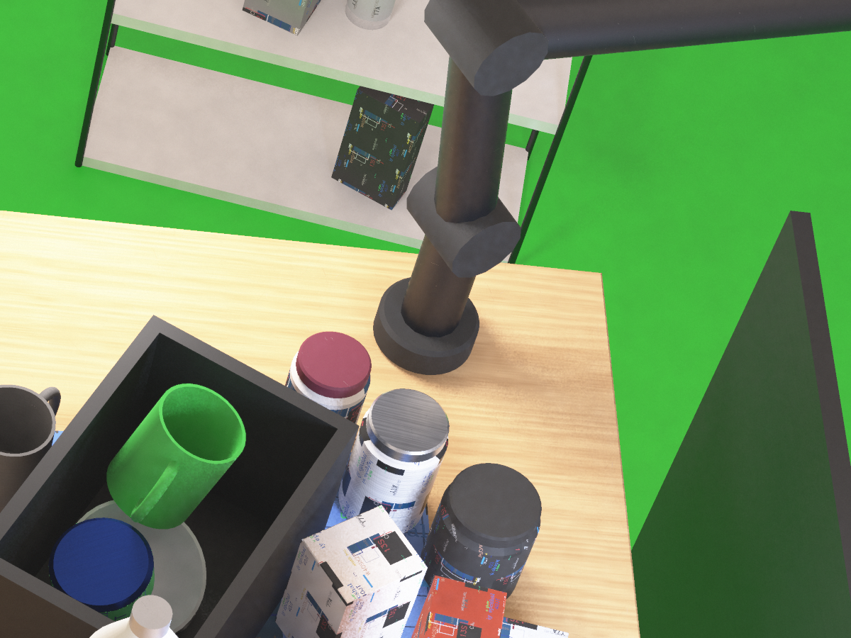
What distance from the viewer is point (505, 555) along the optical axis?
273.8cm

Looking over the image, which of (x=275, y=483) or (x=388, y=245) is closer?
(x=275, y=483)

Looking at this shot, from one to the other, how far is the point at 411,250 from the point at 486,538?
1.415 m

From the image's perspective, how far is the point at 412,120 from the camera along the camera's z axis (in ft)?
13.109

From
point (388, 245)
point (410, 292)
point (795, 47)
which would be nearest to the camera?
point (410, 292)

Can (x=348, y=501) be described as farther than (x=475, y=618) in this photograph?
Yes

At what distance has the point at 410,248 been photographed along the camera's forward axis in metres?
4.111

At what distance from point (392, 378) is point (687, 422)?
1140 mm

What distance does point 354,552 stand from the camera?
8.731 ft

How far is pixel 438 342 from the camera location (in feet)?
9.657

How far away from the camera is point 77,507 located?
2746 mm

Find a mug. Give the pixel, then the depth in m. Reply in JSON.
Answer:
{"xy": [24, 434], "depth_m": 2.774}

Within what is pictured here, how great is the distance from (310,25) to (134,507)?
137.7cm

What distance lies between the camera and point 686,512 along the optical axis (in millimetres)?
3289

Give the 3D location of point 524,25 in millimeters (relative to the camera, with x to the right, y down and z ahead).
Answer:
(80, -238, 2600)

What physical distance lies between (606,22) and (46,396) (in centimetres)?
57.5

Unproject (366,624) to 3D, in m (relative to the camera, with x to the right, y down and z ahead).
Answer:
(-0.049, 0.256, 2.686)

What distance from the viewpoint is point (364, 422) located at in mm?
2771
